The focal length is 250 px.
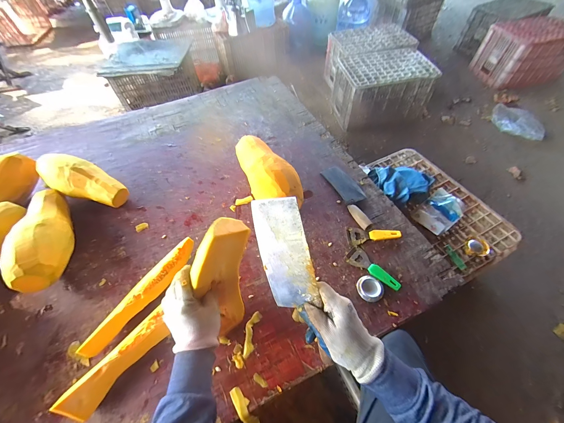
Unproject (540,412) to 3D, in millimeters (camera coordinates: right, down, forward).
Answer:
(700, 545, 666)

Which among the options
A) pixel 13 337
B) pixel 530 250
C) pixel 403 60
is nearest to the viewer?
pixel 13 337

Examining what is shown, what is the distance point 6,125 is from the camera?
54.72 inches

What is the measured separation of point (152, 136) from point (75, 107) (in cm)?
108.8

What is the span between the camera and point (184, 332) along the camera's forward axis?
37.9cm

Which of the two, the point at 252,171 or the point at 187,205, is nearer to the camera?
the point at 252,171

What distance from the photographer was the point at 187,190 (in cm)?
80.2

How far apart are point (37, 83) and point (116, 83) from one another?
769mm

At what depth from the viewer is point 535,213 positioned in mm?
938

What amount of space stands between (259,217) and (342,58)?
121.1 cm

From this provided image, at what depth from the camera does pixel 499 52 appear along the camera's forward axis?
1.16 m

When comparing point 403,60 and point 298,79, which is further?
point 298,79

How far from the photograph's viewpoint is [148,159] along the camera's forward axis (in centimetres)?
87.4

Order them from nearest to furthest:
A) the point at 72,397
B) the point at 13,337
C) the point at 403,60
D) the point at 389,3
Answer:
the point at 72,397, the point at 13,337, the point at 403,60, the point at 389,3

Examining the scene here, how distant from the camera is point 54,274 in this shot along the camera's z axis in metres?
0.58

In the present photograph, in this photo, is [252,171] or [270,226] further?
[252,171]

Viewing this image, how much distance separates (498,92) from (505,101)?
0.06m

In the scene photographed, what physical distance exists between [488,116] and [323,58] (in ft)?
3.14

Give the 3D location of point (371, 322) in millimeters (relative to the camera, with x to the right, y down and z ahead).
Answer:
(205, 255, 566)

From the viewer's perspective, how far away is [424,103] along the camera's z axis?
4.053 feet

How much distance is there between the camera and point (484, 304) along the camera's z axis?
818 millimetres

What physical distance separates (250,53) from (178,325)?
1503 millimetres

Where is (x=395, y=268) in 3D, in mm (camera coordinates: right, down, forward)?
(291, 146, 630)
